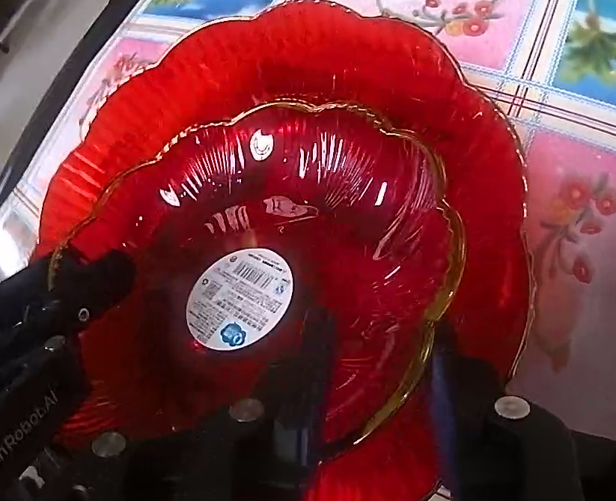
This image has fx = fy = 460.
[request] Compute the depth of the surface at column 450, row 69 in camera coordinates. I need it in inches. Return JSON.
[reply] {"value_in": 5.2}
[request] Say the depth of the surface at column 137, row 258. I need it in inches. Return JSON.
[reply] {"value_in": 7.6}
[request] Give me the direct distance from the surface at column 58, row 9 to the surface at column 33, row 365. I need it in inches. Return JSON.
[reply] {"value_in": 113.9}
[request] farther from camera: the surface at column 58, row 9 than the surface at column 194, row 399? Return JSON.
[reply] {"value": true}
